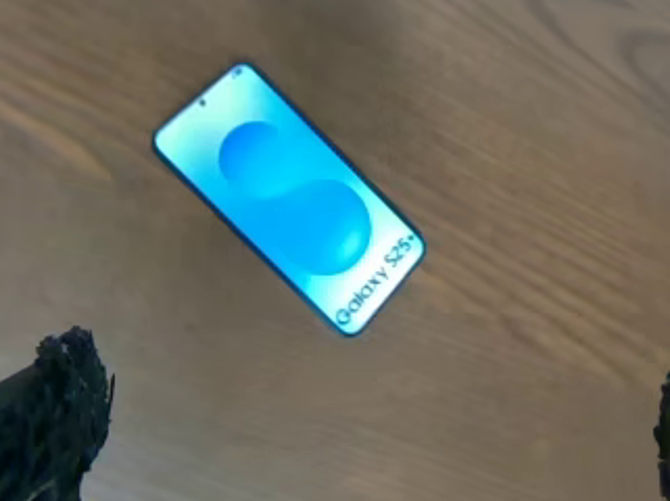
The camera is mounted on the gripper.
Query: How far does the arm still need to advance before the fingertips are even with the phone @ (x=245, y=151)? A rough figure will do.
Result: 27 cm.
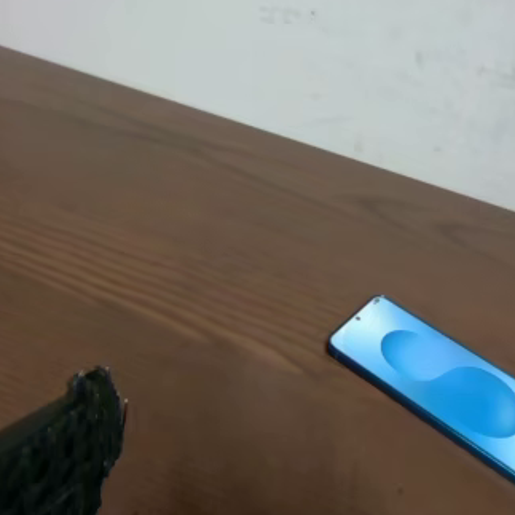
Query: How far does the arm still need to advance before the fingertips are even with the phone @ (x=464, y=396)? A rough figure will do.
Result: 18 cm.
